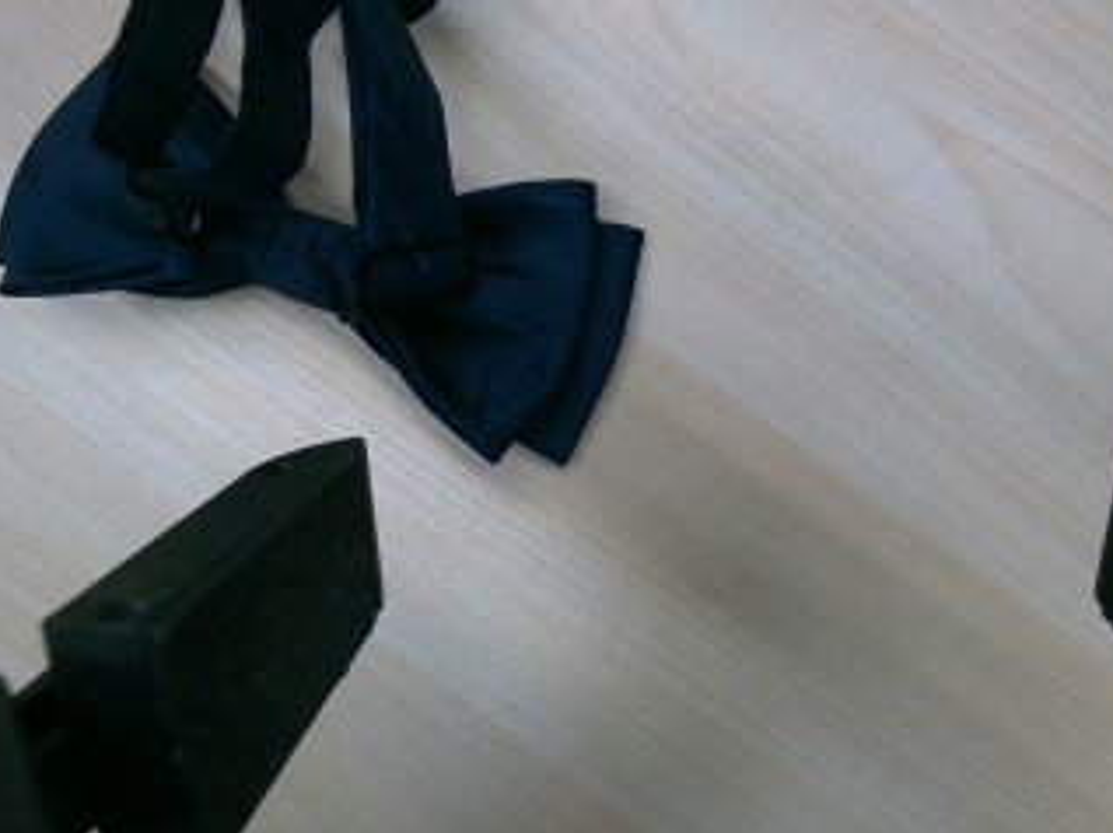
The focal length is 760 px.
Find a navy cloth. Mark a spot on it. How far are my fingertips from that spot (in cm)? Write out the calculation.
Where the fingertips would meet: at (730, 463), depth ~ 11.2 cm
Navy cloth: at (477, 281), depth ~ 14.2 cm
Ahead = object depth - fingertip depth = 14.2 - 11.2 = 3.0 cm
Right of the fingertips ~ -4.5 cm
Down from the fingertips ~ -3.2 cm
Distance = sqrt(ahead**2 + right**2 + down**2) = sqrt(3.0**2 + (-4.5)**2 + (-3.2)**2) = 6.3 cm
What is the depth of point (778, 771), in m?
0.15
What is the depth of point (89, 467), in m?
0.15
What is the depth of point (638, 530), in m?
0.15
